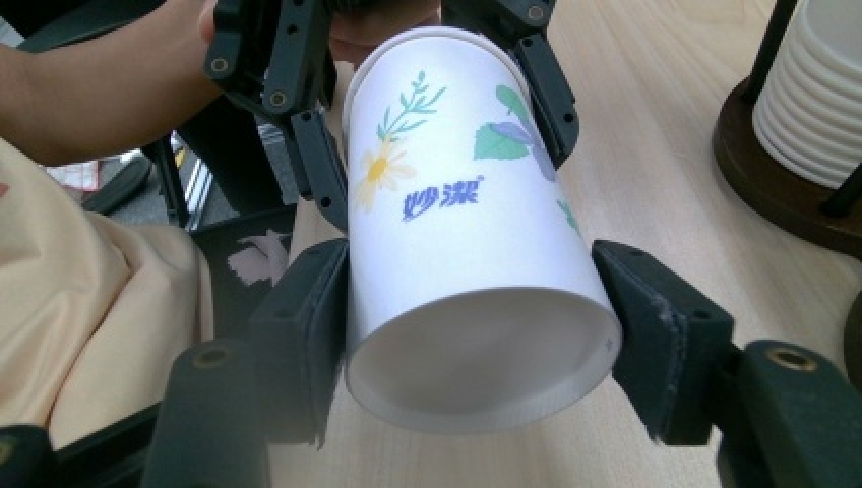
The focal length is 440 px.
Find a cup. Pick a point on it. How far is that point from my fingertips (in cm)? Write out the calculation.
Where the fingertips would meet: at (465, 269), depth ≈ 11.2 cm
Cup: at (482, 326), depth ≈ 7.6 cm
Ahead = object depth − fingertip depth = 7.6 − 11.2 = -3.6 cm
Right of the fingertips ≈ 0.0 cm
Down from the fingertips ≈ 0.8 cm
Straight-line distance = √(ahead² + right² + down²) = √((-3.6)² + 0.0² + 0.8²) = 3.7 cm
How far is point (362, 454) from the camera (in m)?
0.157
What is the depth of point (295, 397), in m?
0.065
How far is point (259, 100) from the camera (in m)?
0.140
